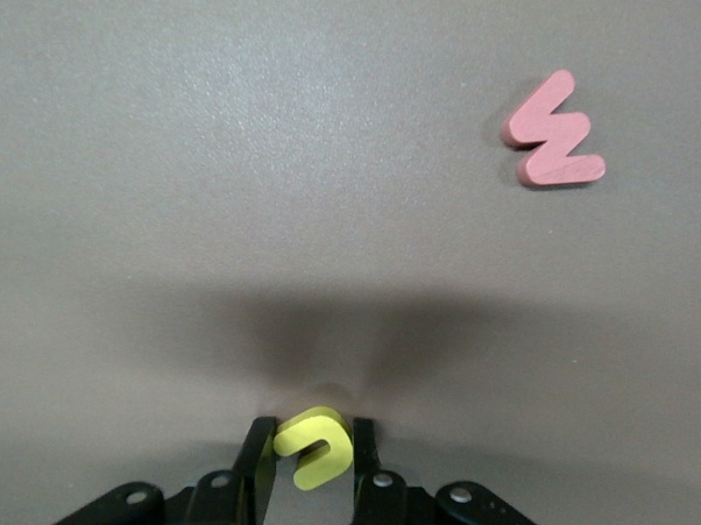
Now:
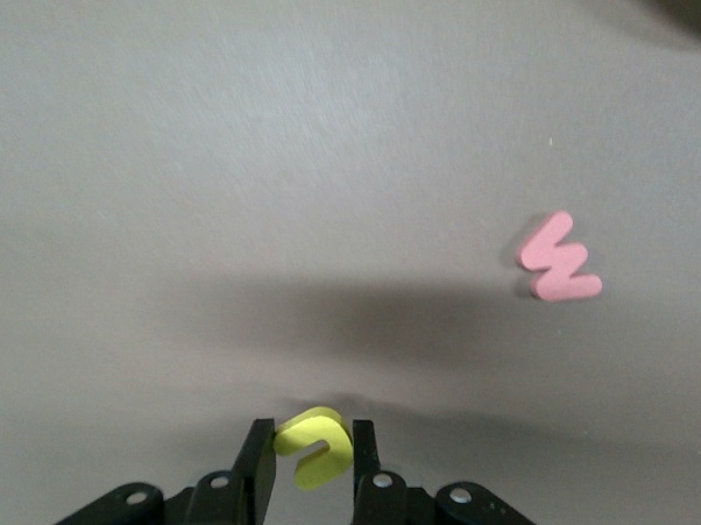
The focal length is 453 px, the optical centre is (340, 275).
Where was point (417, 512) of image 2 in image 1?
on the gripper
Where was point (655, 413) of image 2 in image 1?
[662, 334]
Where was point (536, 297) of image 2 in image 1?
[525, 181]
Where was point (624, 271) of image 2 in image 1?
[634, 153]
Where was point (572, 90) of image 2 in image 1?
out of view
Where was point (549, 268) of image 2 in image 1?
[543, 142]
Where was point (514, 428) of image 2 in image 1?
[494, 352]
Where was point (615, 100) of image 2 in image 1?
out of view
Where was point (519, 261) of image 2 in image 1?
[507, 133]
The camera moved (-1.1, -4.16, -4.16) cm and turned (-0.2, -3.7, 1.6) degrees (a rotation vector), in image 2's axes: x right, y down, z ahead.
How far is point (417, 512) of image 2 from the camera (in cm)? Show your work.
Match in image 1: it moves with the camera, so can't triangulate
Depth by eye ~ 11.1 cm
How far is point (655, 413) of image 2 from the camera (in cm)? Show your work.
Match in image 1: (662, 334)
Lens distortion: small
With the camera's turn undone = (662, 334) rotated by (0.2, 3.7, -1.6) degrees = (710, 325)
Disparity in y = 325 - 413 = -88 px
Pixels from centre = 325 - 275 = 50 px
Depth = (focal length * move down - pixels from centre * move ahead) / disparity = (453 * (-4.16) - 50 * (-4.16)) / (-88) = (-1884.48 - (-208)) / (-88) = -1676.48 / (-88) = 19.1 cm
